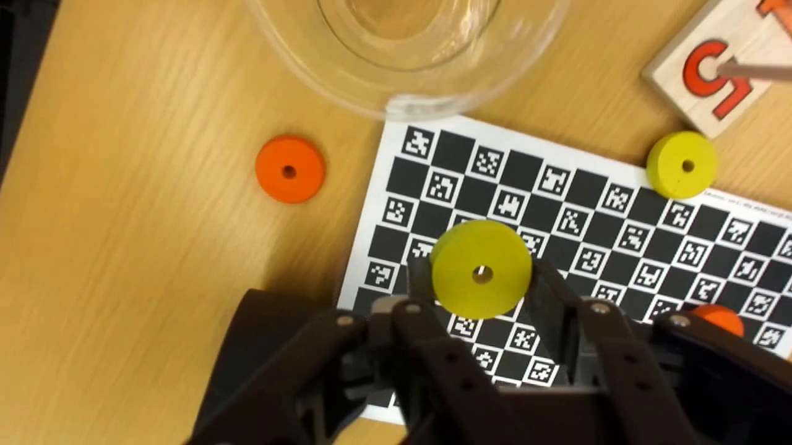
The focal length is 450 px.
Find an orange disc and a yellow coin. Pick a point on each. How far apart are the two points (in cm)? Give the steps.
Orange disc: at (289, 162), depth ≈ 24.2 cm
Yellow coin: at (683, 159), depth ≈ 24.6 cm
Difference across the image ≈ 21.2 cm
Depth difference = 24.6 - 24.2 = 0.4 cm
Total distance = sqrt(difference across the image^2 + depth difference^2) = sqrt(21.2^2 + 0.4^2) = 21.2 cm
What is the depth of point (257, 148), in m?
0.25
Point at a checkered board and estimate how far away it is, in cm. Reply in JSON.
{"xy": [650, 252], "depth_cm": 27.2}
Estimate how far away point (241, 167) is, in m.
0.25
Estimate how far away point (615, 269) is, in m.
0.27
